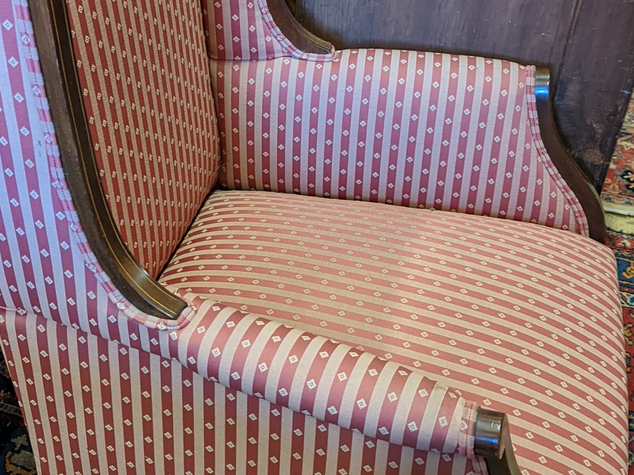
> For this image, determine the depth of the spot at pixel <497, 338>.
About 1245 millimetres from the camera.
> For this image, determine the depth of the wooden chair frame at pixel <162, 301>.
About 1099 millimetres from the camera.
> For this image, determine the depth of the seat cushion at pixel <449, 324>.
About 1254 millimetres from the camera.
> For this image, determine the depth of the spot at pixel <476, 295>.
About 1301 millimetres from the camera.
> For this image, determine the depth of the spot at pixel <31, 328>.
About 1181 millimetres from the camera.
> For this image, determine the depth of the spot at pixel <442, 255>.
About 1368 millimetres from the camera.
